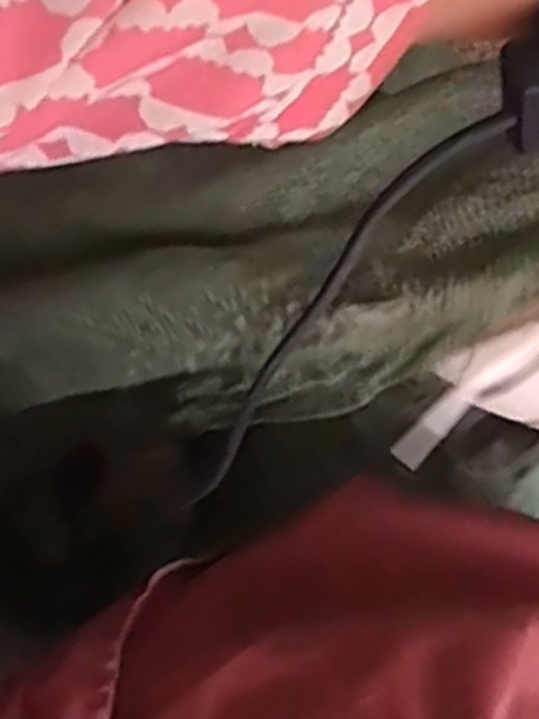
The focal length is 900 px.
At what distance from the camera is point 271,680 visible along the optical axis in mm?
346

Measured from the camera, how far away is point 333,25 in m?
0.216

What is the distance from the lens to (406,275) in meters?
0.364

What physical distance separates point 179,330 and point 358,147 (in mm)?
119

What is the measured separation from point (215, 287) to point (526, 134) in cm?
20.7

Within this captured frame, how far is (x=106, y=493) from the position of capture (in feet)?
2.497

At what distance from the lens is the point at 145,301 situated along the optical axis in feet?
1.417

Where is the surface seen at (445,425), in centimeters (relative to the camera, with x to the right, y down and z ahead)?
(7.6, 2.7, 38.6)

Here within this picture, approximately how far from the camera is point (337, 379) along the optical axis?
0.456 meters

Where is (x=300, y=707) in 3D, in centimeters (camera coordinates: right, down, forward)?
(1.2, 12.0, 33.4)

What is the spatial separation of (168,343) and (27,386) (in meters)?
0.127

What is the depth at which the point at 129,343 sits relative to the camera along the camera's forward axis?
44.8 centimetres

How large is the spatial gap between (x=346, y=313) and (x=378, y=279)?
0.065 feet

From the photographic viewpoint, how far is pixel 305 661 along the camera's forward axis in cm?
35.1

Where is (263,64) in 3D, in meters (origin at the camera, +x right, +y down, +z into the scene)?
(-0.001, -0.073, 0.218)

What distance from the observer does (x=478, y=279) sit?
348mm
